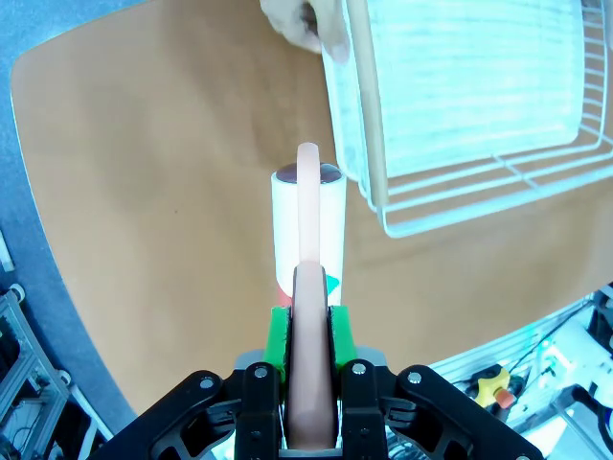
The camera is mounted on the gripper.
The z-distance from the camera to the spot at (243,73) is 36 cm.
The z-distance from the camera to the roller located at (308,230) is 16 cm.
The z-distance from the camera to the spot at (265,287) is 45 cm.
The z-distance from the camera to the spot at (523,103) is 41 cm.
